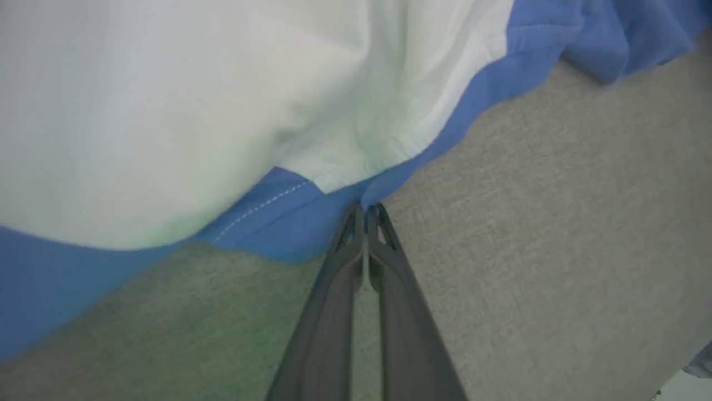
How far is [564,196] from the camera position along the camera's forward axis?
5.06 inches

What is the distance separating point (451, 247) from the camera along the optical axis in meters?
0.12

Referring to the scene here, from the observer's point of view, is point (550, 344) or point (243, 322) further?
point (550, 344)

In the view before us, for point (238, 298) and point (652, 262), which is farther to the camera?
point (652, 262)

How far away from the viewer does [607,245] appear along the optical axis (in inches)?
5.27

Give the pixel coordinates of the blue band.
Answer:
(277, 218)

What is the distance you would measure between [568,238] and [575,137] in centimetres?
4.9

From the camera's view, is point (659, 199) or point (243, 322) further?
point (659, 199)

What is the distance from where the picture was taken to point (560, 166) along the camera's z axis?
128 mm

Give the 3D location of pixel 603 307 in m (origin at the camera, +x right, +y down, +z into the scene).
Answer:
(0.129, 0.061, 0.135)

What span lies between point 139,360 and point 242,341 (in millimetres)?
39

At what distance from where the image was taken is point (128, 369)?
98 mm

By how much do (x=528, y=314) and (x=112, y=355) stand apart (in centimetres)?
17.7

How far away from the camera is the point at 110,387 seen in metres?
0.10

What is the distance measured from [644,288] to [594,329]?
3.9cm

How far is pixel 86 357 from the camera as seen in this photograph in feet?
0.32

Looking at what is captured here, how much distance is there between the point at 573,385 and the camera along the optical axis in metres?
0.14

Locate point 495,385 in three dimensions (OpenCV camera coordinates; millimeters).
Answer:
(66, 92, 125)
